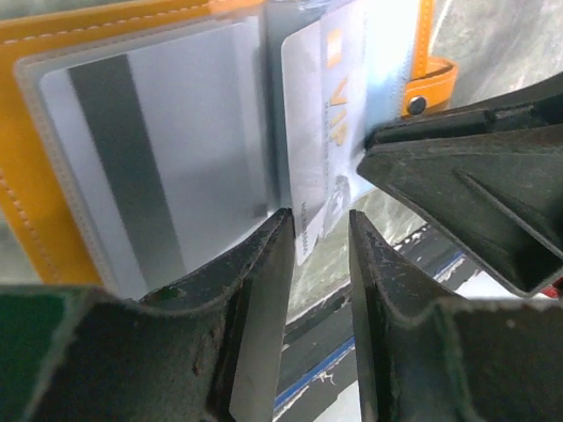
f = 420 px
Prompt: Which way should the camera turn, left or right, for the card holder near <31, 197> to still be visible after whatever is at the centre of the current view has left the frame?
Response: left

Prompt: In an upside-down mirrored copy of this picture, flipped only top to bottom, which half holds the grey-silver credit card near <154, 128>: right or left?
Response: left

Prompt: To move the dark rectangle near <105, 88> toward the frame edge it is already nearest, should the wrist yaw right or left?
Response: right

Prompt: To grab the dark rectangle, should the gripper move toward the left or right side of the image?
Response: left

